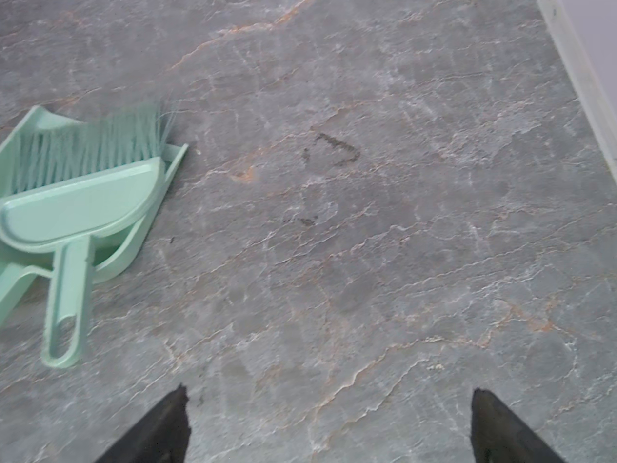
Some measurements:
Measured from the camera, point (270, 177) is 281mm away.
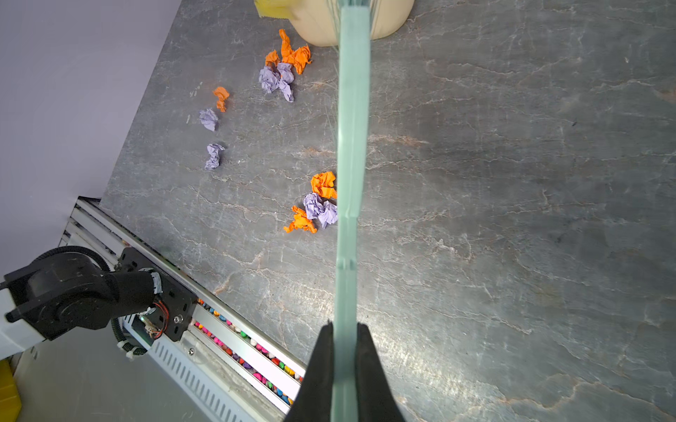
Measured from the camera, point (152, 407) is 386mm away.
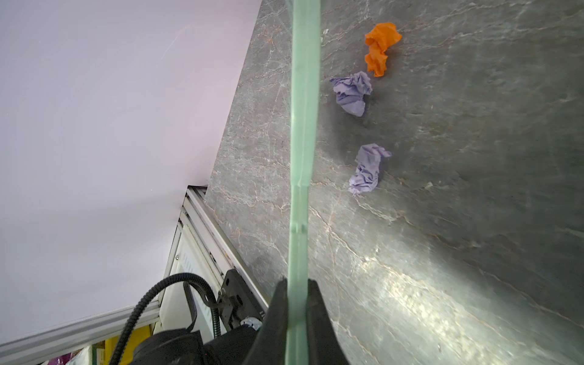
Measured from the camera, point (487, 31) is 140mm away.
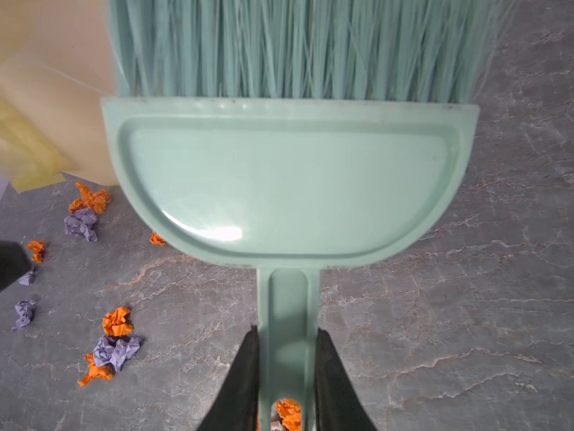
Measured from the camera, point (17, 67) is 207mm away.
